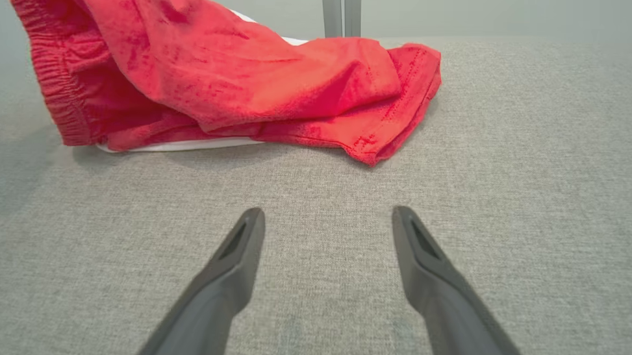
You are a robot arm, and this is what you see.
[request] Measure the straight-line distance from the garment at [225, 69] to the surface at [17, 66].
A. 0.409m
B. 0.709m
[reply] A
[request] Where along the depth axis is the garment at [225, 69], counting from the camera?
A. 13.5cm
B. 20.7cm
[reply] B
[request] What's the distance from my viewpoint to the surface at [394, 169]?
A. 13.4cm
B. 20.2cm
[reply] B
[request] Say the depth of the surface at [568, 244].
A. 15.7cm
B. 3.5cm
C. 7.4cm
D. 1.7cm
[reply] A
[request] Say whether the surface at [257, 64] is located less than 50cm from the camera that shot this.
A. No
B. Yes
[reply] B
